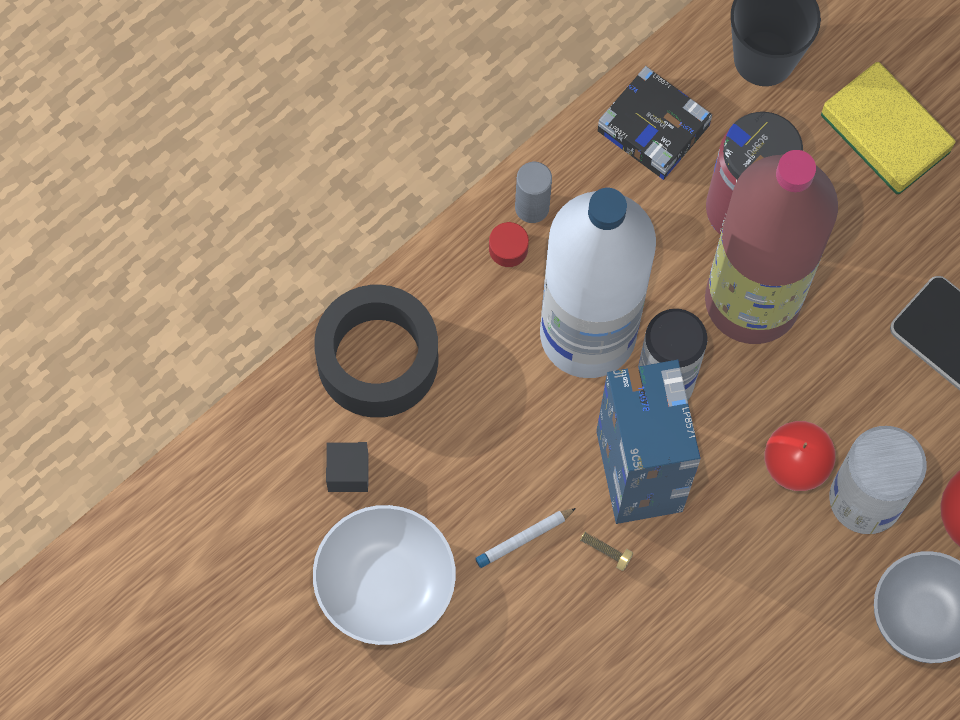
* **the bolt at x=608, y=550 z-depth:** 219 centimeters.
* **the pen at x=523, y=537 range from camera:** 219 centimeters.
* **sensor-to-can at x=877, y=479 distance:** 210 centimeters.
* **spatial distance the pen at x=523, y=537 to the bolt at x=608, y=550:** 8 centimeters.
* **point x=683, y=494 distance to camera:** 215 centimeters.
